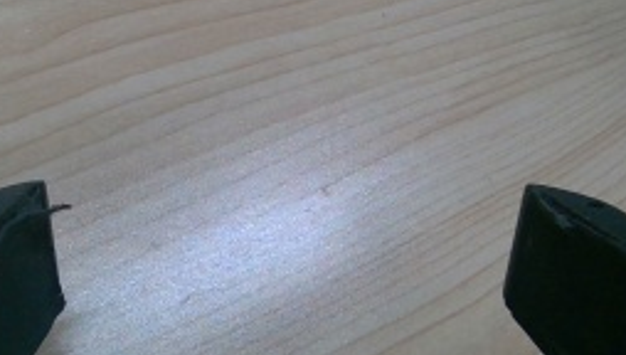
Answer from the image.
**Question:** Judging by depth only, is the surface at 602,287 nearer to the viewer than the surface at 287,341? Format: JSON
**Answer:** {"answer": true}

**Question:** Find the distance between the surface at 121,176 and the camera. (Unit: inches) No need to be exact. Format: JSON
**Answer:** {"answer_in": 5}

**Question:** is the surface at 163,53 nearer to camera compared to the surface at 523,87
Format: JSON
**Answer:** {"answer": true}

**Question:** depth from camera for the surface at 94,205
(Unit: inches) No need to be exact. Format: JSON
**Answer:** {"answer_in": 5}

**Question:** Between the surface at 523,87 and the surface at 163,53, how far is it, in inches? No need to be exact. Format: JSON
**Answer:** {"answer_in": 5}

